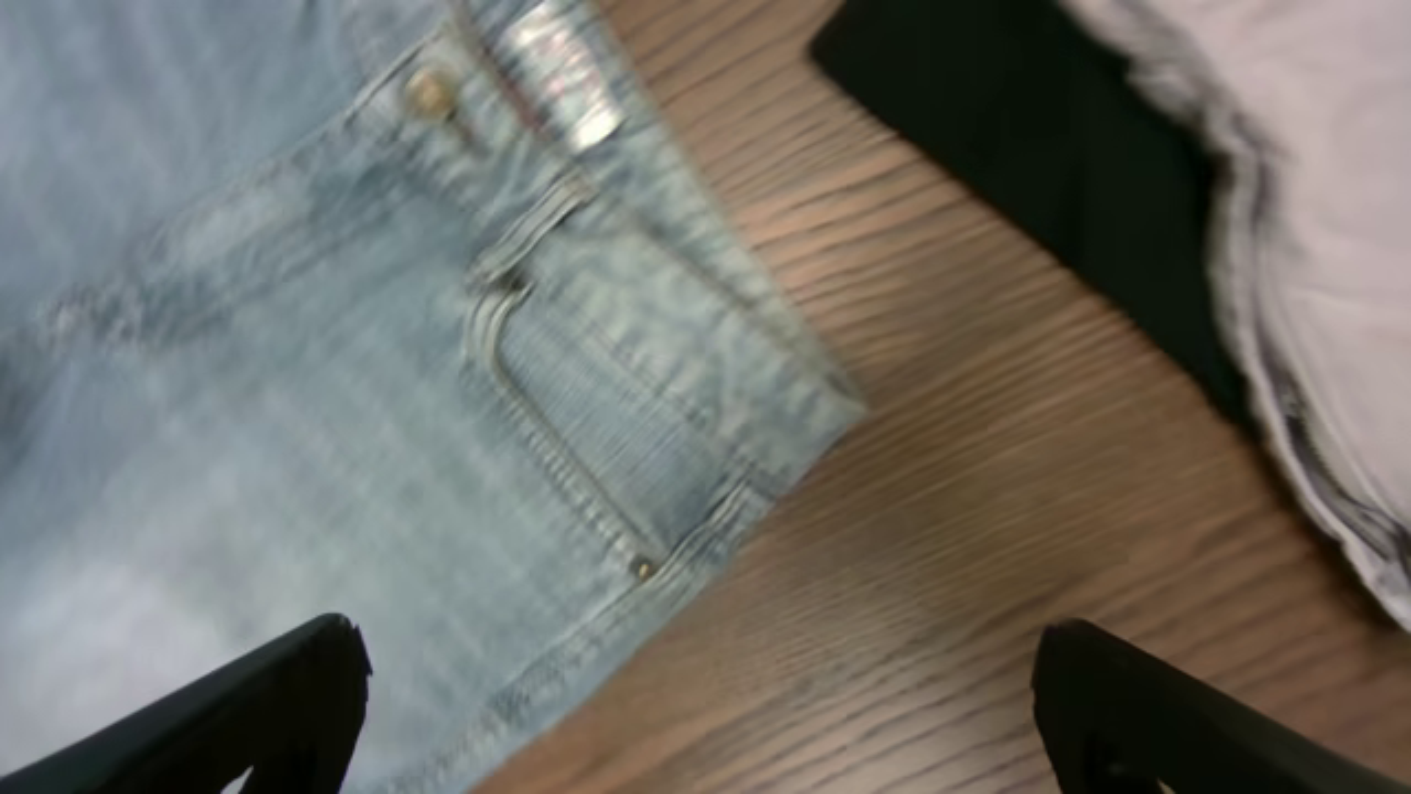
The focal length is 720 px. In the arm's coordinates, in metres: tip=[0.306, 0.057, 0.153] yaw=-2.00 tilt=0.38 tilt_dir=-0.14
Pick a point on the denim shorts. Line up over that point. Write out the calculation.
Denim shorts: pixel (424, 387)
Spot straight below the gripper: (751, 465)
Error right in the picture ≈ -0.125 m
Error up in the picture ≈ 0.025 m
Picture right, in the arm's axes = (cos(yaw), sin(yaw)) = (cos(-2.00), sin(-2.00)) = (-0.416, -0.909)
Picture up, in the arm's axes = (-sin(yaw), cos(yaw)) = (0.909, -0.416)
Move = error right * picture right + error up * picture up = -0.125 * (-0.416, -0.909) + 0.025 * (0.909, -0.416) = (0.075, 0.103) m
Goal = tip + move = (0.306, 0.057) + (0.075, 0.103) = (0.381, 0.160) m
Distance to move = sqrt(0.075^2 + 0.103^2) = 0.127 m
Lined up before moving (within 0.02 m)? 0.127 >= 0.02, so no
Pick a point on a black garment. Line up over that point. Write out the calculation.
Black garment: pixel (982, 73)
Spot straight below the gripper: (751, 465)
Error right in the picture ≈ 0.074 m
Error up in the picture ≈ 0.129 m
Picture right, in the arm's axes = (cos(yaw), sin(yaw)) = (cos(-2.00), sin(-2.00)) = (-0.416, -0.909)
Picture up, in the arm's axes = (-sin(yaw), cos(yaw)) = (0.909, -0.416)
Move = error right * picture right + error up * picture up = 0.074 * (-0.416, -0.909) + 0.129 * (0.909, -0.416) = (0.086, -0.121) m
Goal = tip + move = (0.306, 0.057) + (0.086, -0.121) = (0.392, -0.064) m
Distance to move = sqrt(0.086^2 + (-0.121)^2) = 0.148 m
Lined up before moving (within 0.02 m)? 0.148 >= 0.02, so no
